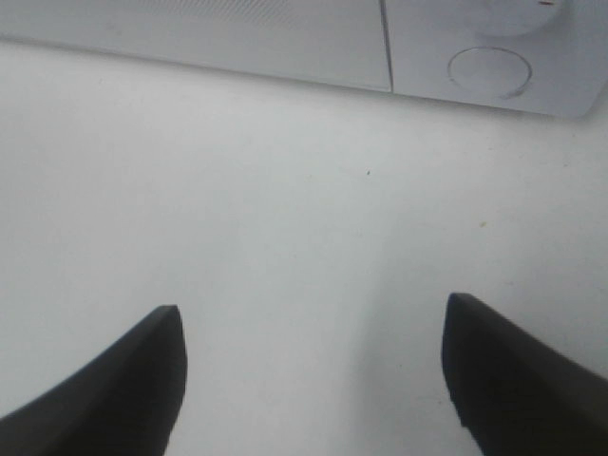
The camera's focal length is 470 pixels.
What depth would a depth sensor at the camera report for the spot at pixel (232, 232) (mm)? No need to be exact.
269 millimeters
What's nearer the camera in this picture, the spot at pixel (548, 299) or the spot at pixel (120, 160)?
The spot at pixel (548, 299)
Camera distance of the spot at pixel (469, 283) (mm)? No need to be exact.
232 millimeters
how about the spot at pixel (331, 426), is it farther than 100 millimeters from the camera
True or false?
True
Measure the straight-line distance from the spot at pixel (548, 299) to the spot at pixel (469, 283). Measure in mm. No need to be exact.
35 millimeters
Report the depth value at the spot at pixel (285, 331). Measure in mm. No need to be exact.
242 millimeters
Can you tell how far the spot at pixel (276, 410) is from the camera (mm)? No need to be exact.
230 millimeters
